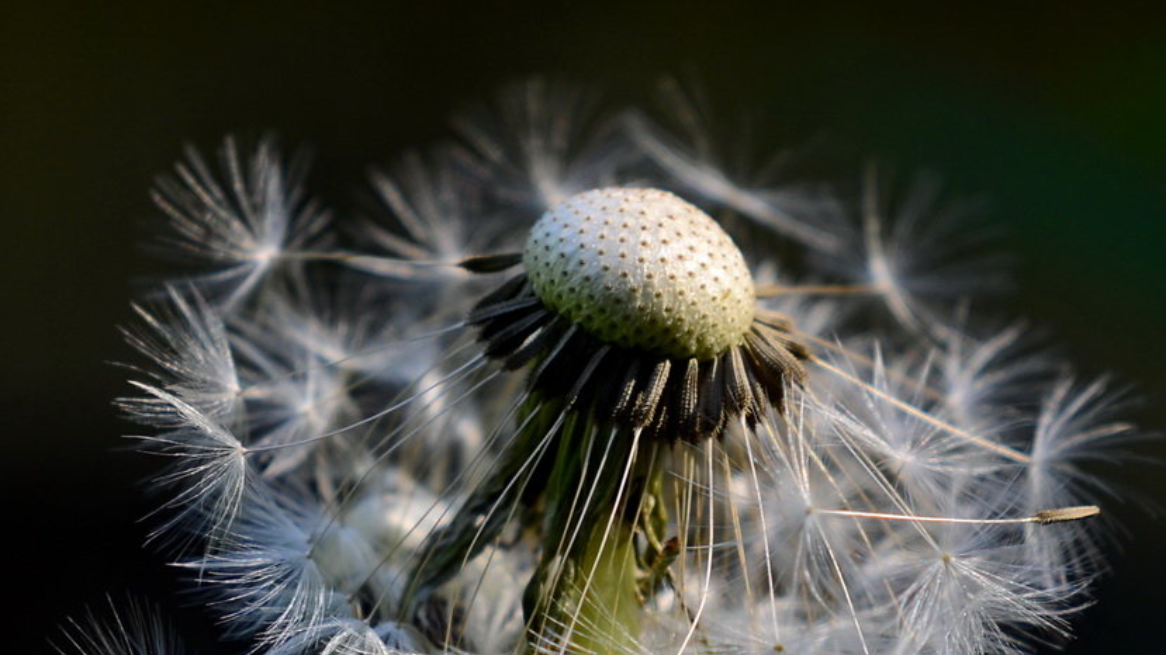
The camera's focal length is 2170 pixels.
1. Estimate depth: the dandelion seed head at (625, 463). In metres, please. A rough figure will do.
0.09 m
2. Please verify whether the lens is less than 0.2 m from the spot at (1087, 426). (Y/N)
Y
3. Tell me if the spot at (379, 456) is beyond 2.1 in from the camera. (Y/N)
Y
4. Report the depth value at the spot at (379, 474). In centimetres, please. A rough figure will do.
10 cm
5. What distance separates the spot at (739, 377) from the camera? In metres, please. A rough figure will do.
0.09 m
